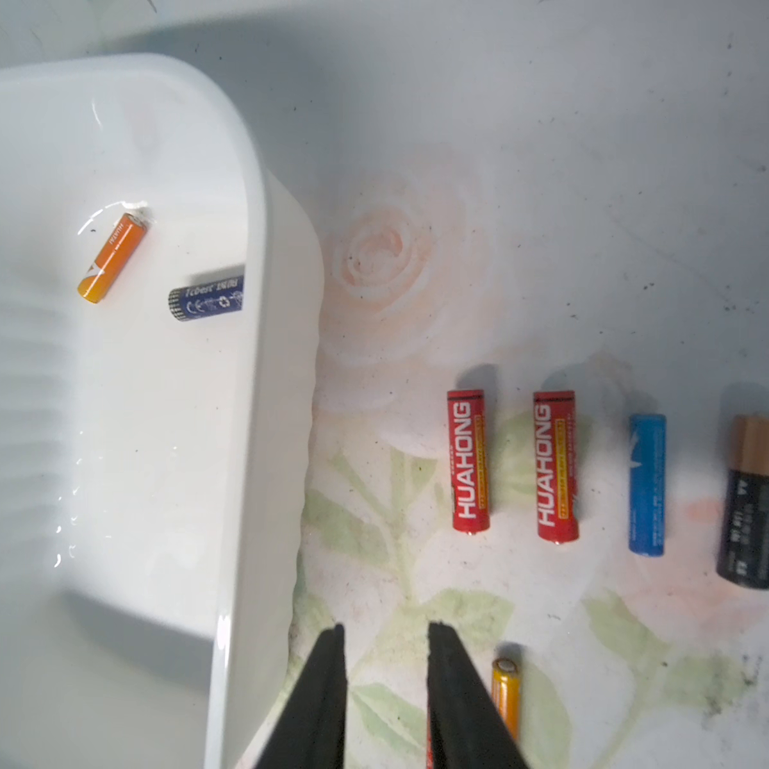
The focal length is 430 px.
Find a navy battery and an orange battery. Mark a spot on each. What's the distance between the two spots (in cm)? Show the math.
Navy battery: pixel (213, 297), depth ~ 18.5 cm
Orange battery: pixel (132, 228), depth ~ 19.7 cm
Gap across the image ~ 5.2 cm
Depth gap = 19.7 - 18.5 = 1.2 cm
Straight-line distance = sqrt(gap across the image**2 + depth gap**2) = sqrt(5.2**2 + 1.2**2) = 5.3 cm
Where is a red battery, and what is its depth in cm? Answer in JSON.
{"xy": [551, 404], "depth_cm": 14.3}
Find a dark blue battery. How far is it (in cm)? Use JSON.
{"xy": [645, 423], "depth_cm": 13.9}
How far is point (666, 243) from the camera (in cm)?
14.3
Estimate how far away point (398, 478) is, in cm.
17.3
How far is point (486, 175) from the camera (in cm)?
15.9
